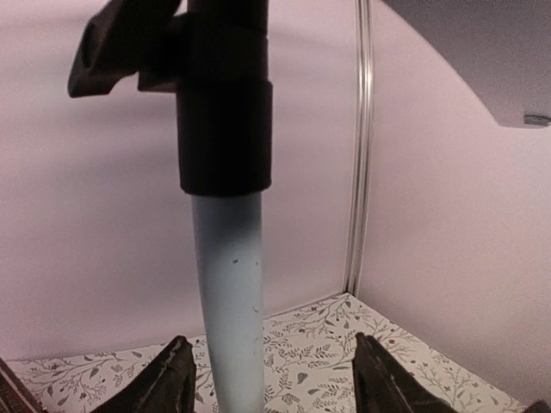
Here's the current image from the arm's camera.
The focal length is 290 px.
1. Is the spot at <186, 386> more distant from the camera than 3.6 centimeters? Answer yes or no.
yes
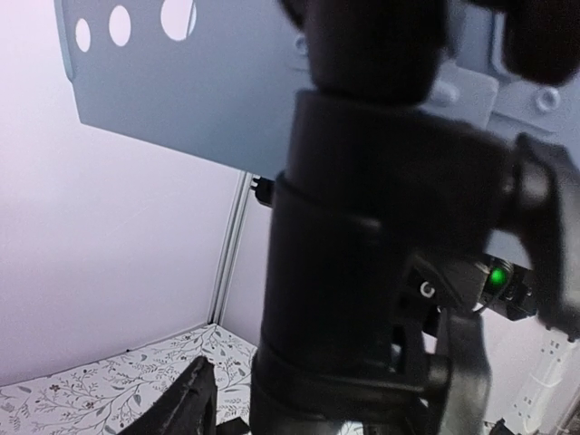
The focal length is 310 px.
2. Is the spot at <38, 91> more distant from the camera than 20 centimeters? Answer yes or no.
yes
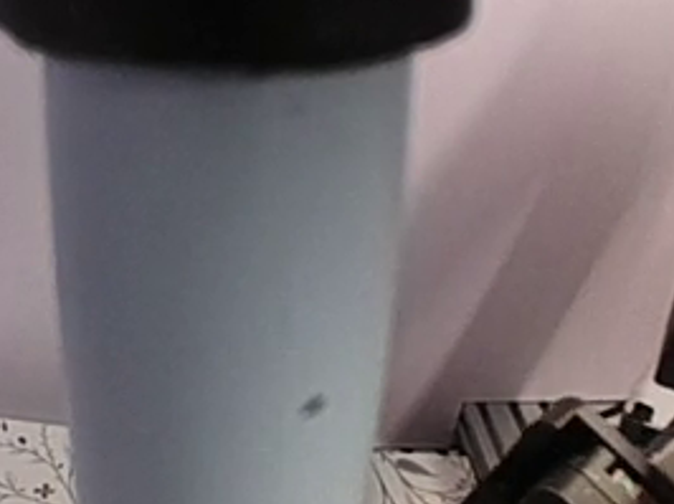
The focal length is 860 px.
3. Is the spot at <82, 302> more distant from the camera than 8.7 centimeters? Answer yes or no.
no
